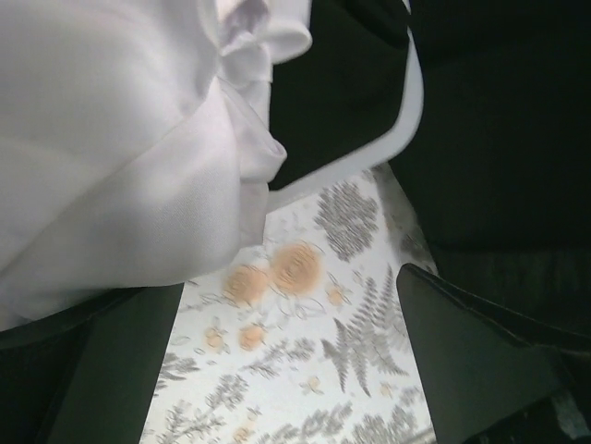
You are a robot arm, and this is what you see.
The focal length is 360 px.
- farther from lens, the surface at (x=281, y=280) or the surface at (x=70, y=335): surface at (x=281, y=280)
- deeper object, the surface at (x=345, y=189) vs the surface at (x=178, y=374): surface at (x=345, y=189)
- camera depth of the surface at (x=333, y=307) (inches): 11.2
- camera proximity the surface at (x=536, y=140) vs the surface at (x=374, y=428): surface at (x=536, y=140)
- distance the surface at (x=536, y=140) to the surface at (x=281, y=280) (inches): 7.5
- the surface at (x=70, y=335) to the surface at (x=345, y=189) dist (inches): 9.2
